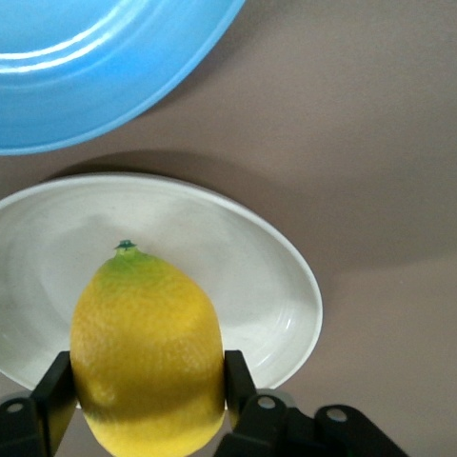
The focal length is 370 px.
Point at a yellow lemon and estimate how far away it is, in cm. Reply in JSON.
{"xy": [147, 357], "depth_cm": 11.6}
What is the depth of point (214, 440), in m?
0.246
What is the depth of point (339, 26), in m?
0.127
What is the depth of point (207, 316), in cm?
13.4
